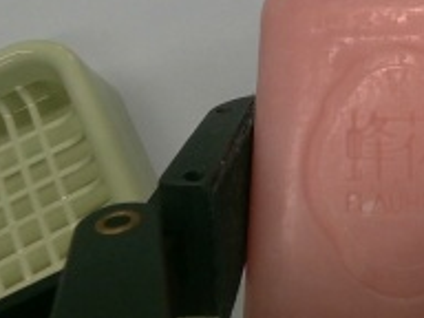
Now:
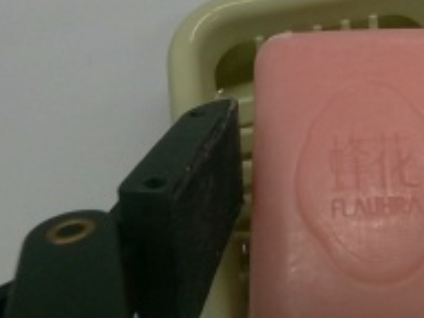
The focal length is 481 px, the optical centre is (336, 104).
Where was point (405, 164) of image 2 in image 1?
moved
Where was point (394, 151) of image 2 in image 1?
moved
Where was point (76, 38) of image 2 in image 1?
out of view
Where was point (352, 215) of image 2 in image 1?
moved
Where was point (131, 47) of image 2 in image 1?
out of view
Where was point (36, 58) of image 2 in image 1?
out of view
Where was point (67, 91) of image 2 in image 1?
out of view
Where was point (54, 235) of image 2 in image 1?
on the gripper
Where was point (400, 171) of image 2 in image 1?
moved
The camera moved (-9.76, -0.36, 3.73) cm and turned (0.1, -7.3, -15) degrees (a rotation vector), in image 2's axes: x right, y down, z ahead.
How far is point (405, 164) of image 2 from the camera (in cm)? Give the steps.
Match in image 1: it moved, so can't triangulate
Depth by eye: about 9.9 cm
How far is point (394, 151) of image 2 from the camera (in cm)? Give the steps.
Match in image 1: it moved, so can't triangulate
Depth by eye: about 10.1 cm
